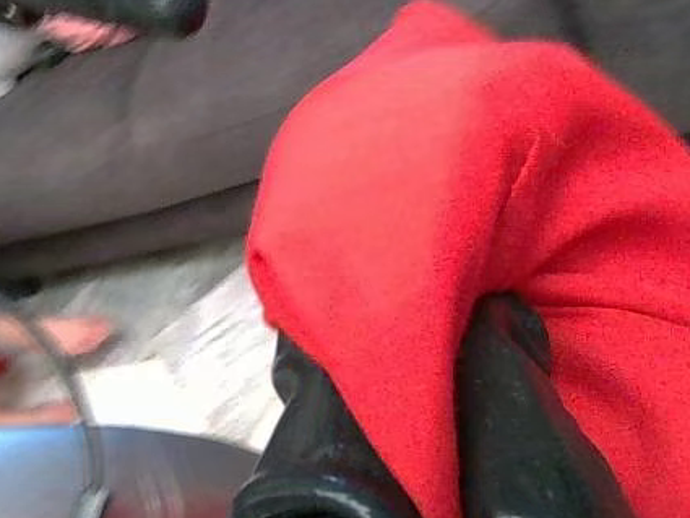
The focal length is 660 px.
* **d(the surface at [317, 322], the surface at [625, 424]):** 5.3 cm
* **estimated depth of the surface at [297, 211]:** 7.8 cm
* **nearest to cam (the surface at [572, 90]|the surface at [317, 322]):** the surface at [317, 322]
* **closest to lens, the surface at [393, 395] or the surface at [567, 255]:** the surface at [393, 395]
